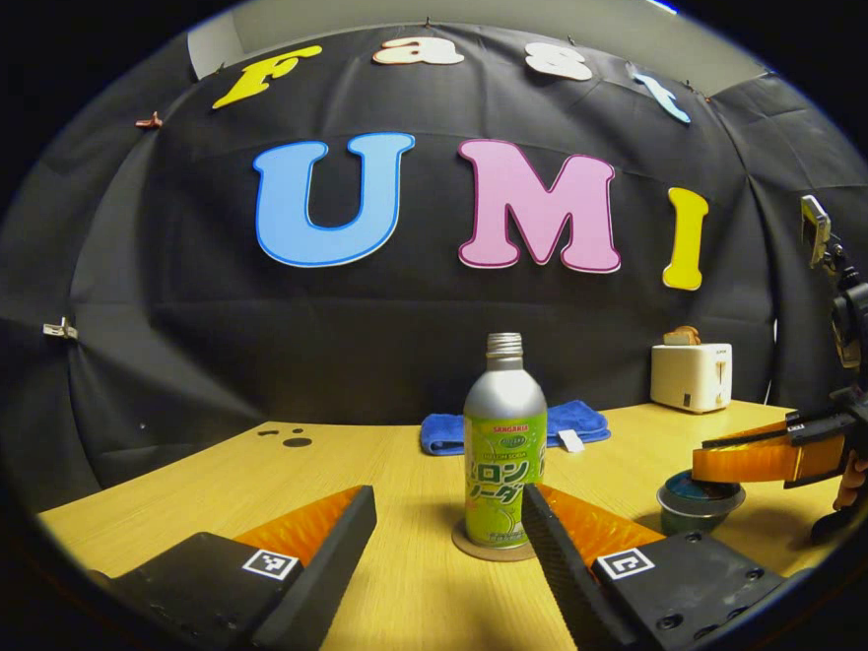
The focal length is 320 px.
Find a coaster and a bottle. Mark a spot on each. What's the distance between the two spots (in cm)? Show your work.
Coaster: pixel (521, 553), depth: about 17.2 cm
Bottle: pixel (503, 410), depth: about 17.9 cm
Gap in the image plane: about 12.1 cm
Depth gap = 17.9 - 17.2 = 0.7 cm
Straight-line distance = sqrt(gap in the image plane^2 + depth gap^2) = sqrt(12.1^2 + 0.7^2) = 12.1 cm
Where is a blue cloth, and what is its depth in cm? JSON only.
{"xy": [573, 417], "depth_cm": 47.3}
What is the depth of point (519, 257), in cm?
48.7
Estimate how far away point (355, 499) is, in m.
0.120
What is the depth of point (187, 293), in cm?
40.1
